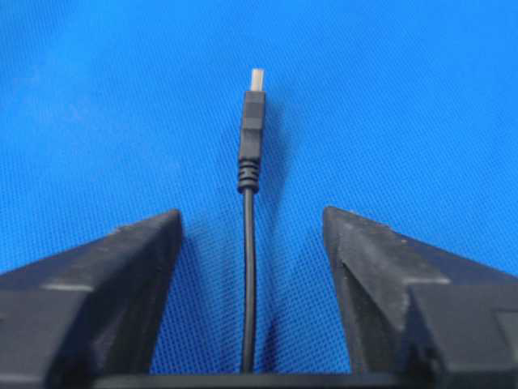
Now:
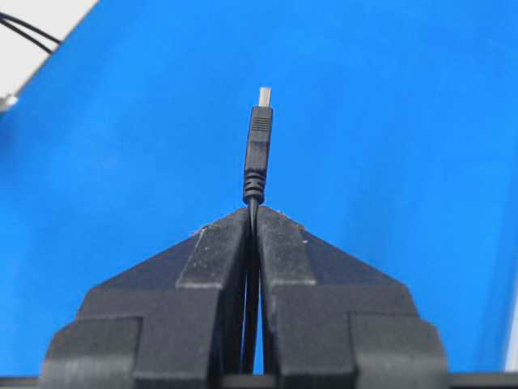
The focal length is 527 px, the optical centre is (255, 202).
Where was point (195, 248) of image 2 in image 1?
on the gripper
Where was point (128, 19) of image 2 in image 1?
out of view
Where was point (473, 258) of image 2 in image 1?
out of view
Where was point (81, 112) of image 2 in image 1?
[45, 44]
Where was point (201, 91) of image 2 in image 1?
[200, 15]
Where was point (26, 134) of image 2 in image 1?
out of view
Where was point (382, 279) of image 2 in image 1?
on the gripper
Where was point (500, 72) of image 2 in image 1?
out of view
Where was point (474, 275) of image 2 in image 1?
out of view
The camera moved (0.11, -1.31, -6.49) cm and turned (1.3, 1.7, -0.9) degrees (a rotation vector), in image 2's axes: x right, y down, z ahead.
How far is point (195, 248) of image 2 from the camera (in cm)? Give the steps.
In image 1: it moves with the camera, so can't triangulate
Depth ≈ 11.8 cm
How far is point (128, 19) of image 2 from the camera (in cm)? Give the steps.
In image 1: out of view, so can't triangulate
Depth ≈ 31.3 cm
